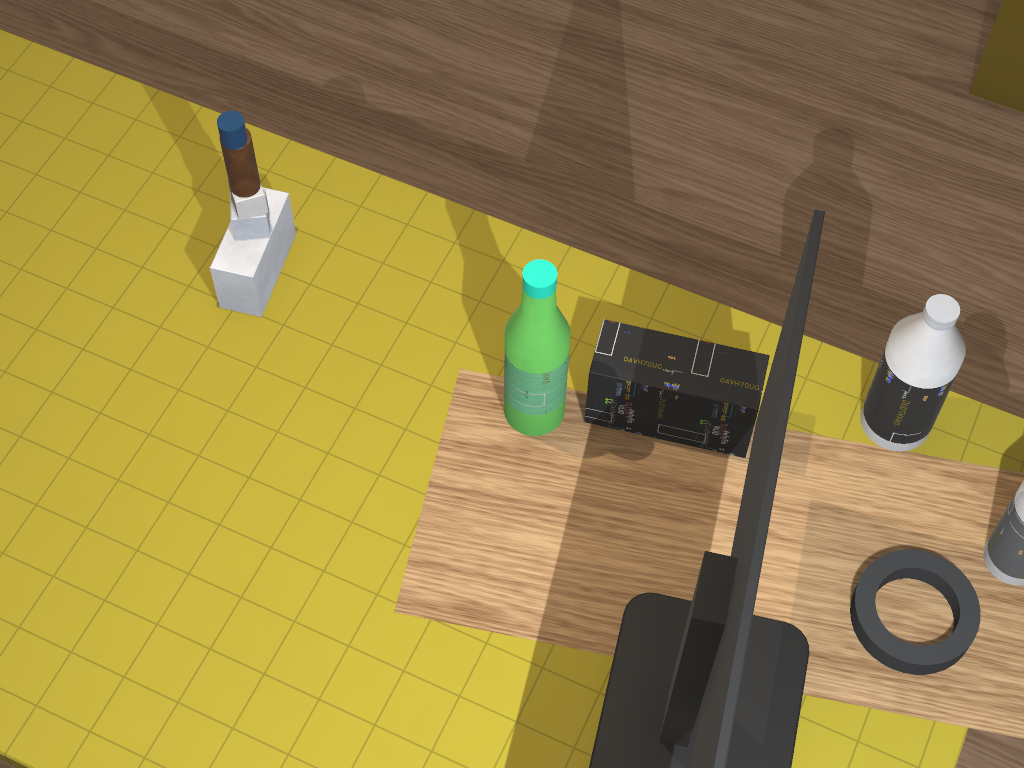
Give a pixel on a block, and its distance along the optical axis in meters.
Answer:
(254, 260), 1.598 meters

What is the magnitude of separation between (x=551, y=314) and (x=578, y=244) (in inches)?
46.84

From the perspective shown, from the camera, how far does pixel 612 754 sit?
140.4 centimetres

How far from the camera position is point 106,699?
4.713ft

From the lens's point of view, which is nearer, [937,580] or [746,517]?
[746,517]

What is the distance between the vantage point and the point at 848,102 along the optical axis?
9.088 feet

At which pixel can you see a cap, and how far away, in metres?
(232, 130), 1.473 metres

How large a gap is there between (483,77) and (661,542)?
4.762 ft

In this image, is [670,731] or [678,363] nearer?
[670,731]

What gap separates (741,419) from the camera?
1.510 metres

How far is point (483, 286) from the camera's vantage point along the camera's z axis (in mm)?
1672

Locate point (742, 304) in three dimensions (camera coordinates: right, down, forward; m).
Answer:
(0.362, -0.125, 2.551)

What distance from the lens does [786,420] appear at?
110.6 centimetres

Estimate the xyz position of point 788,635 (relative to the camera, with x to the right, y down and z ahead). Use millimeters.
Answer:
(249, 227, 1463)

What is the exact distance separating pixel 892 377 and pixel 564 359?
0.301 meters

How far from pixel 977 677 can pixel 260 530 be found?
66.9 cm

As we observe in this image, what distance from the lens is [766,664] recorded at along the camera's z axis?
144.8cm

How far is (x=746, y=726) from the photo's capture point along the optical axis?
141.8cm

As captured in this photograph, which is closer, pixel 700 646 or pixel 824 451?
pixel 700 646
